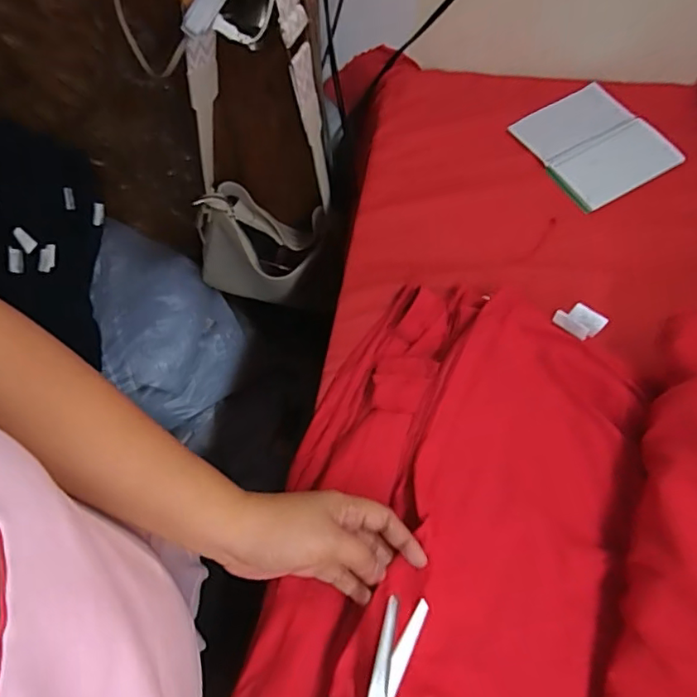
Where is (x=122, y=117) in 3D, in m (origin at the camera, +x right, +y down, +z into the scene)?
(-0.329, -0.336, 0.804)

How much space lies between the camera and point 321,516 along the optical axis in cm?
41.3

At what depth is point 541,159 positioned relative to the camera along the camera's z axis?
690 mm

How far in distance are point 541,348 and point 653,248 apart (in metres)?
0.214

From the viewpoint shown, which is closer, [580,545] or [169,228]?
[580,545]

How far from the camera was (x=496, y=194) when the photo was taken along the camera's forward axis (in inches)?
26.67

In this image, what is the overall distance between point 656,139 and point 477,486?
0.496 m

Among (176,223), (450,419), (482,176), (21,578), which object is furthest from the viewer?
(176,223)

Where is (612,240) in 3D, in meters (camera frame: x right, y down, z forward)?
(0.297, -0.121, 0.633)

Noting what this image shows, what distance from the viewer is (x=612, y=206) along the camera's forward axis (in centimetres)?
65.7

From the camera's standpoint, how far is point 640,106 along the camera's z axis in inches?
28.56

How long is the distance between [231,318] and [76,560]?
32.31 inches

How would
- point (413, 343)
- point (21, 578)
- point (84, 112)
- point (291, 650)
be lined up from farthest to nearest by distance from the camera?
point (84, 112)
point (413, 343)
point (291, 650)
point (21, 578)

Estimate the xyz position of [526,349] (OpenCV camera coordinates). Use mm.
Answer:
(166, 1, 525)

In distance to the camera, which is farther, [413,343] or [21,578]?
[413,343]

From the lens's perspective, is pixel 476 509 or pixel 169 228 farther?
pixel 169 228

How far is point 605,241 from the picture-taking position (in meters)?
0.633

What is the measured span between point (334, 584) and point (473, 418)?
7.55 inches

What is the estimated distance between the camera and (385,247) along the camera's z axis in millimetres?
648

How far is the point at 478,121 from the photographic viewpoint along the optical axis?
28.53 inches

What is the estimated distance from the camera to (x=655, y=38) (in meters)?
0.680

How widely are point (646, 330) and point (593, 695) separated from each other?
13.36 inches
